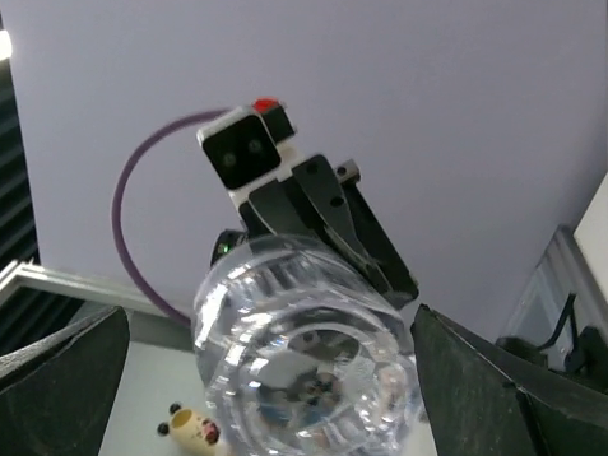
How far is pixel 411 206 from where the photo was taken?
76.6 cm

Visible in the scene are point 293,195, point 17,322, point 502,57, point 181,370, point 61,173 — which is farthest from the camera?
point 17,322

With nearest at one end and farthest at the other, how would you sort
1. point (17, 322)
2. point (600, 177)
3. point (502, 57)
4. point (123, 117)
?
1. point (502, 57)
2. point (600, 177)
3. point (123, 117)
4. point (17, 322)

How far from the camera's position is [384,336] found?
0.153m

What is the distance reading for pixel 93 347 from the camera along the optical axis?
0.392ft

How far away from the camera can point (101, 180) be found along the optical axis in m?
0.824

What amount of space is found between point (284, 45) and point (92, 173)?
388 mm

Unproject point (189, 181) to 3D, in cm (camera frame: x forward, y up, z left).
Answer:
(80.1, 7.4, 18.4)

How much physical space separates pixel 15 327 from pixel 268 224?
3.619m

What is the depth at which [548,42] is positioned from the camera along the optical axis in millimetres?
622

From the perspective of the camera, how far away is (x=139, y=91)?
2.403ft

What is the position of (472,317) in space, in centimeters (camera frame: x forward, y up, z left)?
(86.1, -15.5, -28.9)

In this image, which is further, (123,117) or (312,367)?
(123,117)

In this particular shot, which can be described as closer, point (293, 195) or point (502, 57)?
point (293, 195)

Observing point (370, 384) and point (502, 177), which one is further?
point (502, 177)

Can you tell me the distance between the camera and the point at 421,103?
684 mm

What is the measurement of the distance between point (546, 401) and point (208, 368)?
11.4 cm

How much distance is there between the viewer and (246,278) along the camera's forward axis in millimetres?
185

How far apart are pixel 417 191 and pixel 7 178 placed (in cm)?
279.2

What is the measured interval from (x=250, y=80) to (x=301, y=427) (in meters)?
0.613

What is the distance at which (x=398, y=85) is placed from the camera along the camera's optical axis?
676 mm

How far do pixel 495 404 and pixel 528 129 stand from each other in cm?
66.7

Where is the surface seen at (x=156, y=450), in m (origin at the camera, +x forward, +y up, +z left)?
(2.579, -1.190, 0.791)
